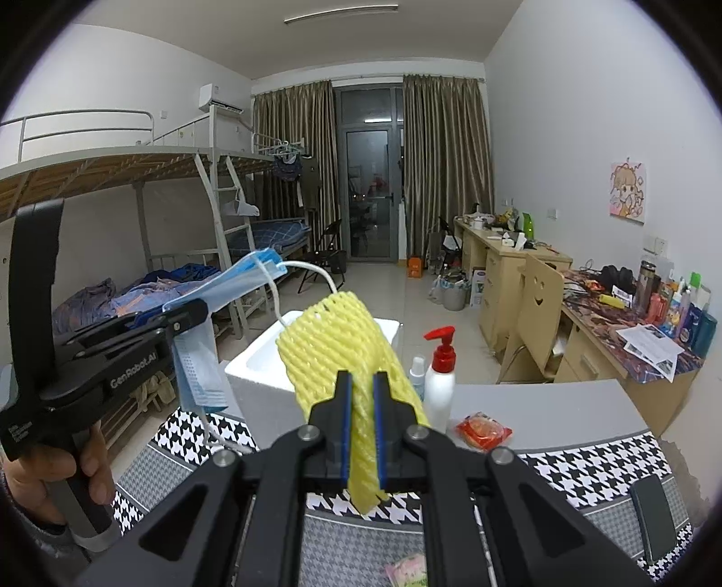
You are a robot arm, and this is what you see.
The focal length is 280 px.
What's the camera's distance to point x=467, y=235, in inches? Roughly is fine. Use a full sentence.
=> The camera is separated from point x=467, y=235 by 103 in.
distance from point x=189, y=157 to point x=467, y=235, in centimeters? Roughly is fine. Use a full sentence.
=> Point x=189, y=157 and point x=467, y=235 sit about 258 cm from each other.
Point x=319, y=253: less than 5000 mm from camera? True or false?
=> true
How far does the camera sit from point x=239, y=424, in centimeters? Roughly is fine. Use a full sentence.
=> Seen from the camera, point x=239, y=424 lies at a depth of 41 cm.
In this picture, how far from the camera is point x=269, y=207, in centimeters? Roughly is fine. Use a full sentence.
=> The camera is separated from point x=269, y=207 by 374 cm.
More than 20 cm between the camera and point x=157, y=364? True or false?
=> false
